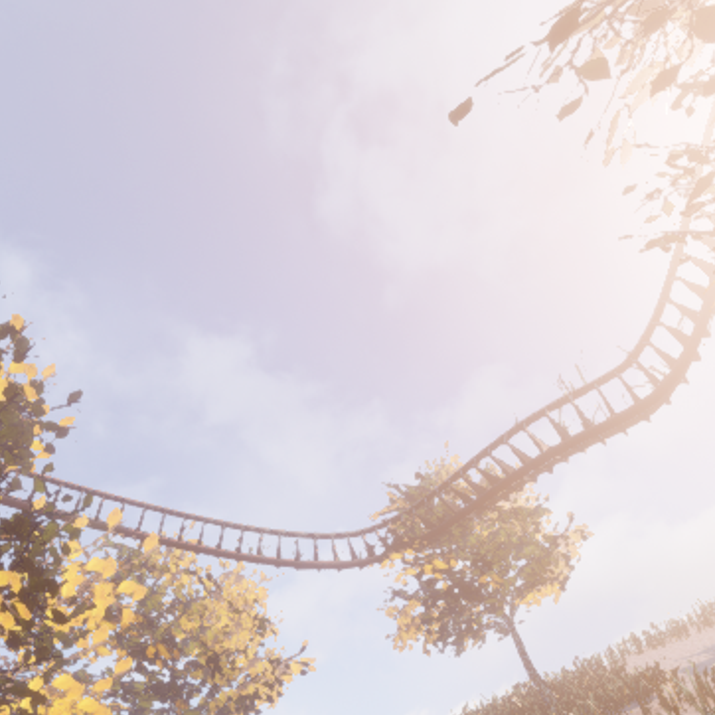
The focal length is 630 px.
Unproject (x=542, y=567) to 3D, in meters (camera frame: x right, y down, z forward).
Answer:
(7.59, 8.75, 24.55)

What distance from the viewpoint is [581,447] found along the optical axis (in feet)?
69.8

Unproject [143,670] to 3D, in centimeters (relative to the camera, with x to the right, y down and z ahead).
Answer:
(-862, 1285, 2455)

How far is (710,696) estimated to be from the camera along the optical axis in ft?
55.3

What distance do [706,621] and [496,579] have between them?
57.4 ft

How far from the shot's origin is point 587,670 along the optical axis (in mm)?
28432

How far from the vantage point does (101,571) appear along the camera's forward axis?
62.8 ft

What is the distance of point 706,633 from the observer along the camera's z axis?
31.6 meters

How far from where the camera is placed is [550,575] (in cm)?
2509

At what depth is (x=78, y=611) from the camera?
16.3m

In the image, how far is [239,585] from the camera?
28.4m

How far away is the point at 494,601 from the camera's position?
24.5 m

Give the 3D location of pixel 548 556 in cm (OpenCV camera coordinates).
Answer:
(801, 845, 2514)
